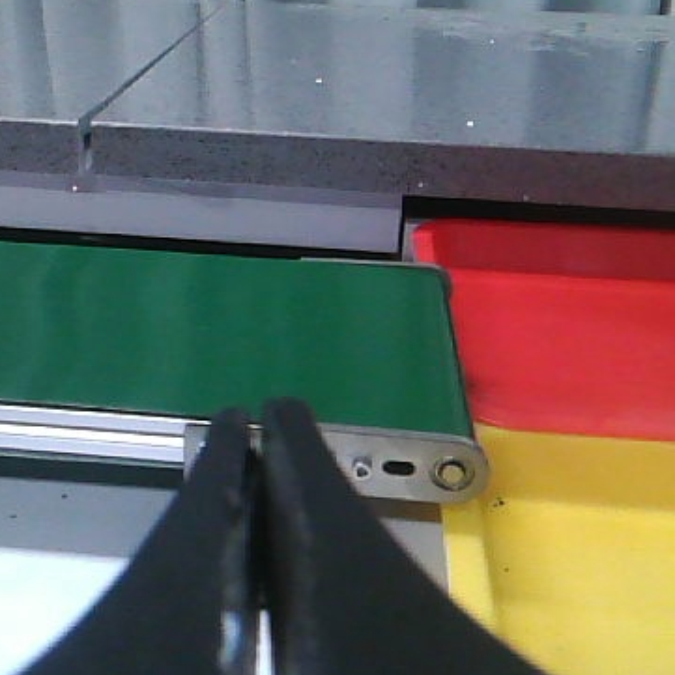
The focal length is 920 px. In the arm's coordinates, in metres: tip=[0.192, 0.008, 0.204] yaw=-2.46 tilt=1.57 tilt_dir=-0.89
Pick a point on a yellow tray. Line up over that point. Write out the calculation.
Yellow tray: at (670, 565)
Spot straight below the gripper: below the picture
Offset right in the picture: about 0.161 m
Offset up in the picture: about 0.205 m
Picture right, in the arm's axes = (cos(yaw), sin(yaw)) = (cos(-2.46), sin(-2.46)) = (-0.777, -0.630)
Picture up, in the arm's axes = (-sin(yaw), cos(yaw)) = (0.630, -0.777)
Move = offset right * picture right + offset up * picture up = 0.161 * (-0.777, -0.630) + 0.205 * (0.630, -0.777) = (0.004, -0.261) m
New position = tip + move = (0.192, 0.008) + (0.004, -0.261) = (0.196, -0.253) m
Distance to move = sqrt(0.004^2 + (-0.261)^2) = 0.261 m
Lined up to begin with (within 0.02 m)? 0.261 >= 0.02, so no
